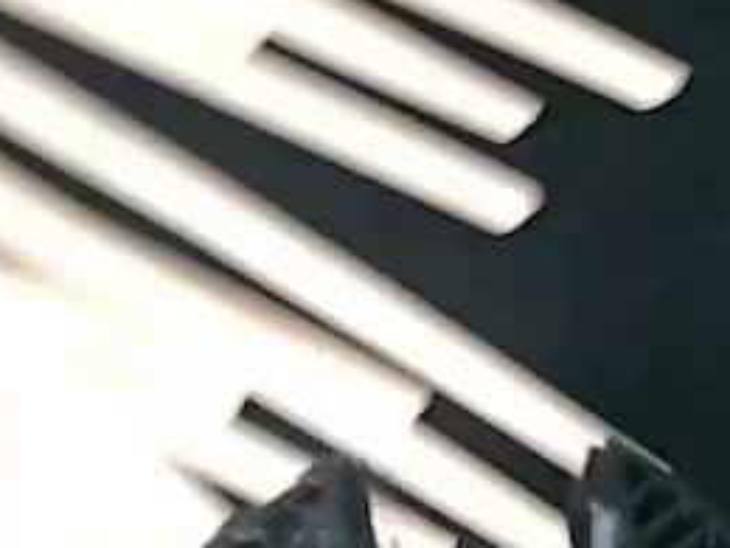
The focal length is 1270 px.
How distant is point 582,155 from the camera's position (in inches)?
7.05

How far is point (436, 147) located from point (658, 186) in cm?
3.2

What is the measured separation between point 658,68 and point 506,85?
0.022 meters

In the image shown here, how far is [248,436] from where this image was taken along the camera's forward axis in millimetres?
173

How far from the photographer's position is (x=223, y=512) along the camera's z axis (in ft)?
0.564

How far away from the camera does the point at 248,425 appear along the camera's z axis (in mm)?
173

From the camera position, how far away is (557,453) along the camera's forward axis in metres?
0.178

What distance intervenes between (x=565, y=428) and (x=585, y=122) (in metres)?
0.043

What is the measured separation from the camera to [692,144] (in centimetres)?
18.0

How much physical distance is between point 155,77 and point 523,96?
0.051 metres

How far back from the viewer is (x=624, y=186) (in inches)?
7.05

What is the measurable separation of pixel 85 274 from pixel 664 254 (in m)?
0.080

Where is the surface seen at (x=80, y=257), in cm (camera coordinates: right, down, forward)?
(-3.8, -0.2, 17.5)

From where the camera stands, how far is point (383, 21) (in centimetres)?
17.8

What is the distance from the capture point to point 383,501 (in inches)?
7.01

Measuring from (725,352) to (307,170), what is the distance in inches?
2.54

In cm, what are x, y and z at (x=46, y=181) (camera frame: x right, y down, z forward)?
(-4.3, -1.2, 17.6)

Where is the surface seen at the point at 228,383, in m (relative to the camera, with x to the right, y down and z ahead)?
(-0.018, 0.015, 0.174)
